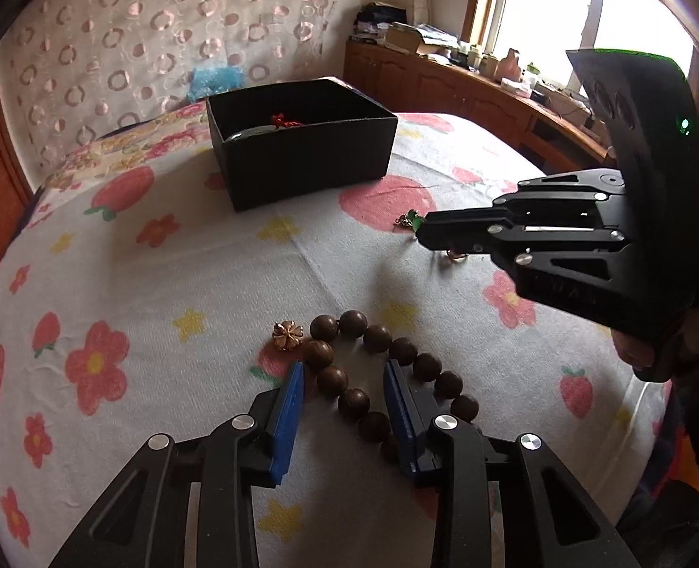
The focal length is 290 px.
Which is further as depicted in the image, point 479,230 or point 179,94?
point 179,94

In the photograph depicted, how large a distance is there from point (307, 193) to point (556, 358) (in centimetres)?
20.9

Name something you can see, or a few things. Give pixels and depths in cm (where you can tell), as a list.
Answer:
- gold flower charm (288,336): 13.2 cm
- wooden bead bracelet (373,376)
- bright window (555,20)
- cluttered wooden sideboard (462,86): 111.9 cm

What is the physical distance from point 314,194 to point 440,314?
12.4 centimetres

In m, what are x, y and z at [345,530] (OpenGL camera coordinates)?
(-0.001, -0.101, -0.086)

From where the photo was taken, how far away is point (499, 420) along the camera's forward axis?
0.395ft

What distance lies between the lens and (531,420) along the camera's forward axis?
0.121 meters

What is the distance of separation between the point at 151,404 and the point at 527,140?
143.2 cm

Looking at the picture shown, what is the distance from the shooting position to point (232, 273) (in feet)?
0.513

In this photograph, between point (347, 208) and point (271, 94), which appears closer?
point (347, 208)

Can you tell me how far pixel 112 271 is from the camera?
0.147 metres

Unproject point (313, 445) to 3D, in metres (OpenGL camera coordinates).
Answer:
(-0.015, -0.068, -0.108)

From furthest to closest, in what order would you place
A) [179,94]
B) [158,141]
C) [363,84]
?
[363,84] → [179,94] → [158,141]

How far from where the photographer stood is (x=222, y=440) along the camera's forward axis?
0.208 feet

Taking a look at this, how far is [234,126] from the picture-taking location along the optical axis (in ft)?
0.762

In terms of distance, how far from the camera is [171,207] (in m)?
0.187

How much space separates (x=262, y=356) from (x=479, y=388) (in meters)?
0.110

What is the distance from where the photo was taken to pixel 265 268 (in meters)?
0.161
